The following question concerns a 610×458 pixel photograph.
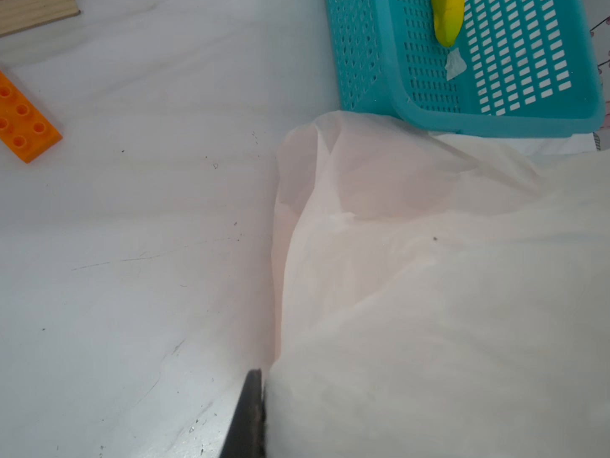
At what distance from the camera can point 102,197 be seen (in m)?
0.204

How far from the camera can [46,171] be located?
0.189m

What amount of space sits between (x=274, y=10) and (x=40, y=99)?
9.18 inches

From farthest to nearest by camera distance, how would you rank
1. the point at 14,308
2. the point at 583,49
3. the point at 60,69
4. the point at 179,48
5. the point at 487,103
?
1. the point at 487,103
2. the point at 583,49
3. the point at 179,48
4. the point at 60,69
5. the point at 14,308

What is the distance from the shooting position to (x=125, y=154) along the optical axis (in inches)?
8.48

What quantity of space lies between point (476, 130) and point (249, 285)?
0.211 m

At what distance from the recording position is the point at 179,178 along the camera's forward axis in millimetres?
233

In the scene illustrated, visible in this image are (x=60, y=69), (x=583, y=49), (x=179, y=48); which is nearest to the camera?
(x=60, y=69)

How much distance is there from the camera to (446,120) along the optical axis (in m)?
0.221

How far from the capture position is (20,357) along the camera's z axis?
17.1cm

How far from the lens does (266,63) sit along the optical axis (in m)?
0.283

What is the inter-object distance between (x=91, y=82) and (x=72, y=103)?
0.022m

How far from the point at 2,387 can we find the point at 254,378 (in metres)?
0.215

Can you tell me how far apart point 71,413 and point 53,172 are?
0.167m

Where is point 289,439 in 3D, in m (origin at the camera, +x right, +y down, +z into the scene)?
(-0.004, 0.045, 0.066)

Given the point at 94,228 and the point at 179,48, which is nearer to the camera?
the point at 94,228

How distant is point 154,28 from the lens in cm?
23.7

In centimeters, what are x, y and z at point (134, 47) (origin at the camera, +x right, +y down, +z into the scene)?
(-15.0, -14.9, 22.7)

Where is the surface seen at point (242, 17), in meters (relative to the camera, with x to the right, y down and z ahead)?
(-0.065, -0.199, 0.277)

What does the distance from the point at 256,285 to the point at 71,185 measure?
0.167 metres

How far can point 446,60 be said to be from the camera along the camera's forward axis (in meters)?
0.393

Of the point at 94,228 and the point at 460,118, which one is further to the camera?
the point at 460,118

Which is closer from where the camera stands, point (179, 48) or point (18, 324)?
point (18, 324)
